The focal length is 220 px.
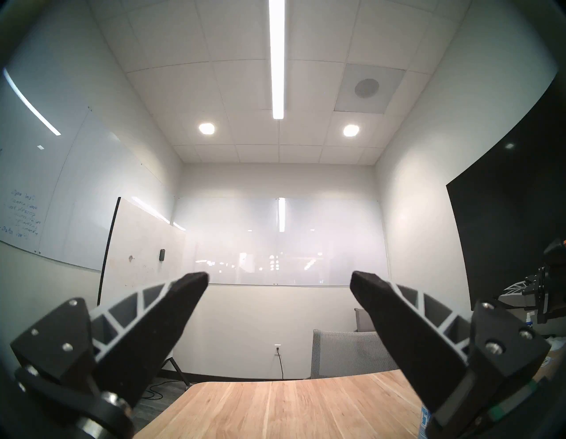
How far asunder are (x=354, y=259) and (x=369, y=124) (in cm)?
174.3

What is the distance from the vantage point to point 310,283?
108.85 inches

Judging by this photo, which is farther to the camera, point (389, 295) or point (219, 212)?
point (219, 212)

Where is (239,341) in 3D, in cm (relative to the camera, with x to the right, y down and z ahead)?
(-51.8, 152.0, 252.9)

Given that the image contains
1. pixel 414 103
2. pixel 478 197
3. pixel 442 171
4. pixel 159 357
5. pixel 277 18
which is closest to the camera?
pixel 159 357

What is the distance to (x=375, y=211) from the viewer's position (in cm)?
310.4

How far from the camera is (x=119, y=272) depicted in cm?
159.2

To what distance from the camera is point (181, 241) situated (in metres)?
2.624

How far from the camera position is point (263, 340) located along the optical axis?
2.536m

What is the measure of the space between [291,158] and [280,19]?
6.511ft

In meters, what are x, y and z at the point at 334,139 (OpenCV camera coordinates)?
(0.712, -1.051, 2.815)

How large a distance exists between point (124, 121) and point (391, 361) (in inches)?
115.71

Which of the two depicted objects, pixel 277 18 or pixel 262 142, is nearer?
pixel 277 18

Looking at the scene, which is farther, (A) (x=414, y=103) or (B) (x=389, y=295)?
(A) (x=414, y=103)

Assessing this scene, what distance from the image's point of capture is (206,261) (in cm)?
286.2

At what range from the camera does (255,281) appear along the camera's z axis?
2774 mm

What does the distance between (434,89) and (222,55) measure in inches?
79.23

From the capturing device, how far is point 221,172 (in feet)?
10.914

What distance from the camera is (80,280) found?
4.741 feet

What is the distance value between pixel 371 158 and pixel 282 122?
60.47 inches

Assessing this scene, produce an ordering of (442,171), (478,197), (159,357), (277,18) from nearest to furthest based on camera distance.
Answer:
(159,357)
(478,197)
(277,18)
(442,171)

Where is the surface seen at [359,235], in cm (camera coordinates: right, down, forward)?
(109.3, 24.8, 297.9)

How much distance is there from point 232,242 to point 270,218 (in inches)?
25.33
